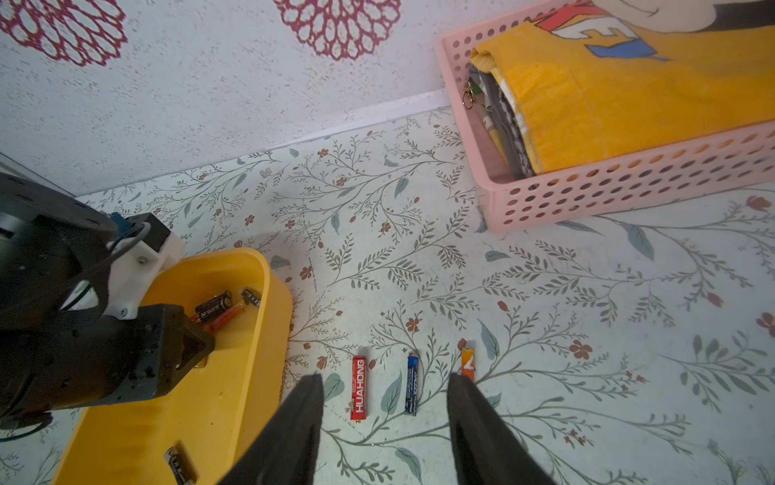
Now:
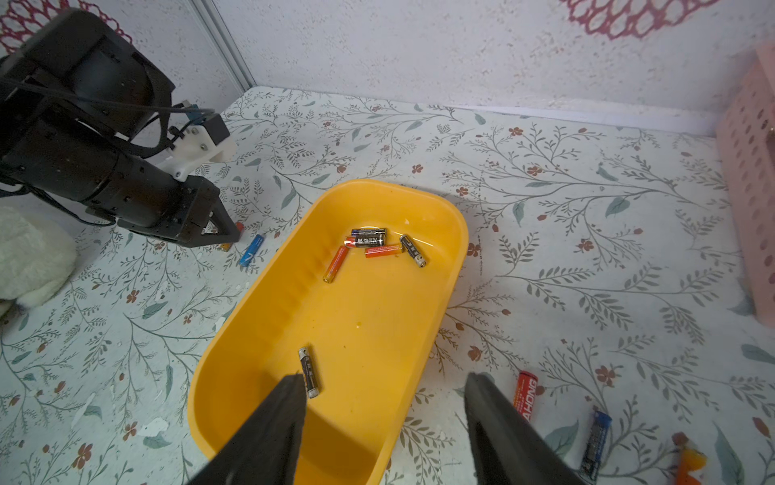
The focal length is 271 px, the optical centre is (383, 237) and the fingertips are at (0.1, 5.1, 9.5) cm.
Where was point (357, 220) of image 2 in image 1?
[197, 296]
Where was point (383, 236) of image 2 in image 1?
[225, 299]
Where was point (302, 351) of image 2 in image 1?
[168, 453]
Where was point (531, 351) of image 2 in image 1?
[362, 335]
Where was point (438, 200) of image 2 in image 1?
[243, 251]
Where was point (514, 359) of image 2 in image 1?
[351, 349]
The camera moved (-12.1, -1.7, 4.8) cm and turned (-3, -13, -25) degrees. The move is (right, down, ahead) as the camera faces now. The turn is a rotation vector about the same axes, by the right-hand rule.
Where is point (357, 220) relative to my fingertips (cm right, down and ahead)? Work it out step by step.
In image 1: (197, 296)
Lens distortion: small
Without the rotation = (197, 296) rotated by (3, 13, 25) degrees = (272, 214)
Parallax in x = 272 - 357 = -85 px
Pixels from centre = 272 - 383 = -111 px
Depth = (focal length * move right - pixels from centre * move ahead) / parallax = (271 * (-12.1) - (-111) * 4.8) / (-85) = (-3279.1 - (-532.8)) / (-85) = -2746.3 / (-85) = 32.3 cm
Right of the camera = (x - centre x) * depth / focal length = (357 - 383) * 32.3 / 271 = -3.1 cm
Down from the camera = (y - centre y) * depth / focal length = (220 - 237) * 32.3 / 271 = -2.0 cm
From the fingertips = (right, down, depth) - fingertips = (-3.1, -2.0, 32.3) - (0.1, 5.1, 9.5) = (-3.2, -7.1, 22.8) cm
If I closed now, would that point be between the fingertips? no
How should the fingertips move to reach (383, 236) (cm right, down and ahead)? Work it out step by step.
In image 1: (225, 299)
Lens distortion: small
Without the rotation = (225, 299) rotated by (3, 13, 25) degrees = (291, 227)
Parallax in x = 291 - 383 = -92 px
Pixels from centre = 291 - 383 = -92 px
Depth = (focal length * move right - pixels from centre * move ahead) / parallax = (271 * (-12.1) - (-92) * 4.8) / (-92) = (-3279.1 - (-441.6)) / (-92) = -2837.5 / (-92) = 30.8 cm
Right of the camera = (x - centre x) * depth / focal length = (383 - 383) * 30.8 / 271 = 0.0 cm
Down from the camera = (y - centre y) * depth / focal length = (236 - 237) * 30.8 / 271 = -0.1 cm
From the fingertips = (right, down, depth) - fingertips = (0.0, -0.1, 30.8) - (0.1, 5.1, 9.5) = (-0.1, -5.2, 21.3) cm
If I closed now, would that point be between the fingertips? no
